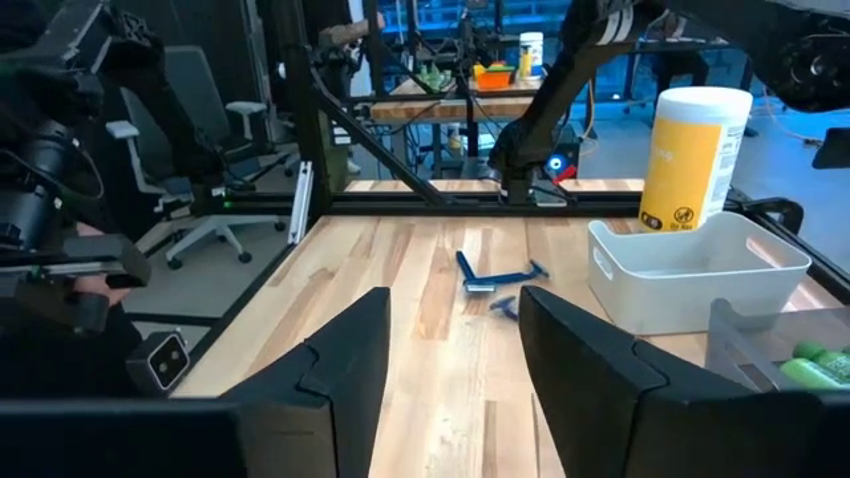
> How much does the wrist need to advance for the fingertips to be even with the green tube seen at (801, 369)? Use centimeters.
22
> Self-check: in my camera frame, up or down to aim at the green tube seen at (801, 369)?
down
> Where does the green tube seen at (801, 369) sit, left or right, with respect to the gripper?
right
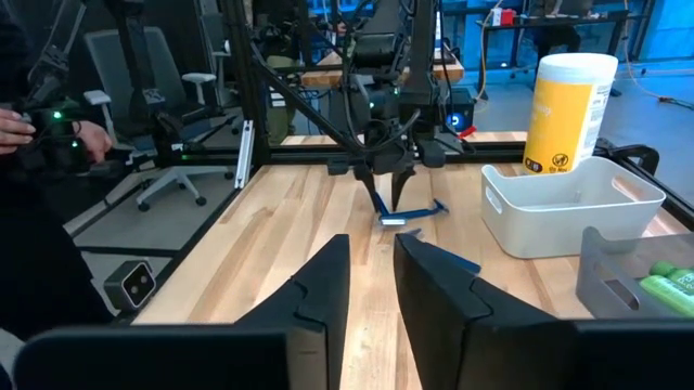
> How much does the wrist need to advance for the fingertips to be even with the green tube seen at (662, 287)? Use centimeters.
22
> Self-check: in my camera frame, up or down to aim at the green tube seen at (662, 287)?
down
> Where does the green tube seen at (662, 287) sit, left or right, with respect to the gripper?
right
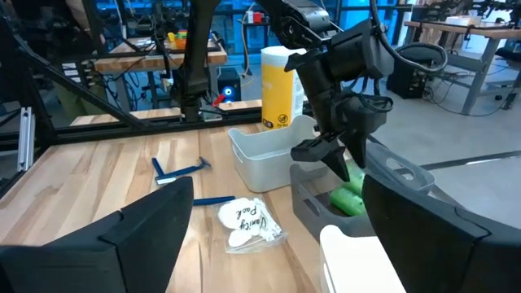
> How much does the wrist need to advance for the fingertips to be even with the white packet? Use centimeters.
23
> Self-check: in my camera frame, up or down to aim at the white packet?
down
> Where does the white packet sit, left or right, with respect to the gripper?
left
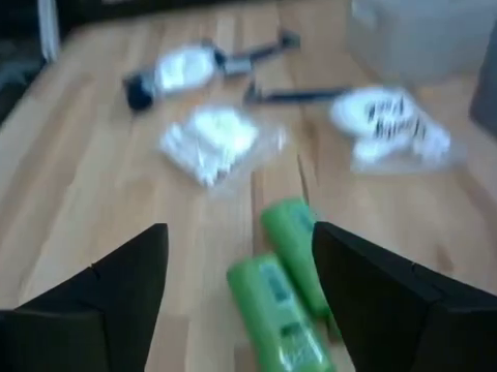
> How much does the wrist need to advance for the fingertips to be even with the green tube seen at (285, 339)? Use centimeters.
5
> Self-check: in my camera frame, up or down to aim at the green tube seen at (285, 339)?
down
> Where does the green tube seen at (285, 339) sit, left or right, with respect to the gripper?
right
